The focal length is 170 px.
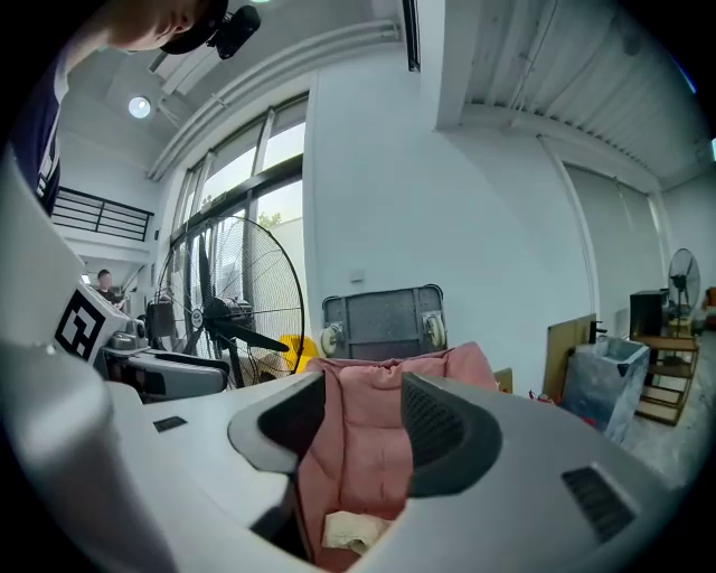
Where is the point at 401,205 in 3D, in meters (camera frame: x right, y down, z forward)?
(0.283, -0.579, 1.103)

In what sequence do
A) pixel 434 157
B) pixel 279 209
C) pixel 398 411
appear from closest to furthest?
1. pixel 398 411
2. pixel 434 157
3. pixel 279 209

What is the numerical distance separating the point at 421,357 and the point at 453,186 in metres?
1.180

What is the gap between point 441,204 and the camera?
1046 millimetres

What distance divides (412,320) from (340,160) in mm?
1353

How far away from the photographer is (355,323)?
93.6 centimetres

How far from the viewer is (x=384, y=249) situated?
1117mm

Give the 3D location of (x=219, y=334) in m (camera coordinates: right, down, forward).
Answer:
(-0.538, 0.177, 0.525)

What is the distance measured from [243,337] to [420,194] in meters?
1.307

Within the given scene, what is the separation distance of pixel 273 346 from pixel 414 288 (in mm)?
711

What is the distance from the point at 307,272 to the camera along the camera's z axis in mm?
1204

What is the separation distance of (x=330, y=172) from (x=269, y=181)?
1007 mm

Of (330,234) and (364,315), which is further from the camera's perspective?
(330,234)

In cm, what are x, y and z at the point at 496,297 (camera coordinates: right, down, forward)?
(89.9, 6.2, 94.9)

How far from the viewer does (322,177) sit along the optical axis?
1.234 m

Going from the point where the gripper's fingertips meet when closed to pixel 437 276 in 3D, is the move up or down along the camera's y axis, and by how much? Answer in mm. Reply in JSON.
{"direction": "up", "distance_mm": 123}

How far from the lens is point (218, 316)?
0.506m

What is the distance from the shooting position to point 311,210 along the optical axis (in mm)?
1234

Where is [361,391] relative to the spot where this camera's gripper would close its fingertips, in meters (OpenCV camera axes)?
(0.011, 0.296, 0.414)

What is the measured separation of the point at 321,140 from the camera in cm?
126.1

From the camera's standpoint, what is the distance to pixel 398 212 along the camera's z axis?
43.49 inches

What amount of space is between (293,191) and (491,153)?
1.976 m

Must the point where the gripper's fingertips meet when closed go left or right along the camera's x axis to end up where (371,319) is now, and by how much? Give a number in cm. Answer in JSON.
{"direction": "right", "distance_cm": 6.9}

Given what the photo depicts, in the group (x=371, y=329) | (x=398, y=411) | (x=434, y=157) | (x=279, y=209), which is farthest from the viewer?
(x=279, y=209)

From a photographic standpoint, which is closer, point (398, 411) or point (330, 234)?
point (398, 411)

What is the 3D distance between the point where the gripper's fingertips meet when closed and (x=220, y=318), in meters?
0.645
